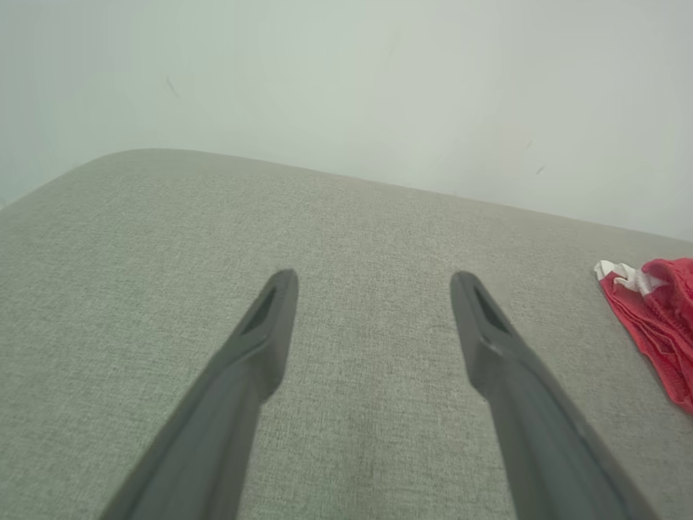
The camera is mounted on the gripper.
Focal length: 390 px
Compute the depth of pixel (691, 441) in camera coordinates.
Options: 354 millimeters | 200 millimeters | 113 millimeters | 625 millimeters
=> 200 millimeters
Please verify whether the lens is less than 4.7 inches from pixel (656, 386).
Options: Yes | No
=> No
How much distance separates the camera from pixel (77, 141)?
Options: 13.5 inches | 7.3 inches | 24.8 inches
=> 24.8 inches
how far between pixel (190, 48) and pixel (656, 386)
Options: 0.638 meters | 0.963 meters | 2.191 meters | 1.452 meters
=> 0.638 meters
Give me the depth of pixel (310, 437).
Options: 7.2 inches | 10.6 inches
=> 7.2 inches
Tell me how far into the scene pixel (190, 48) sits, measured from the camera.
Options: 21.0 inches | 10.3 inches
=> 21.0 inches
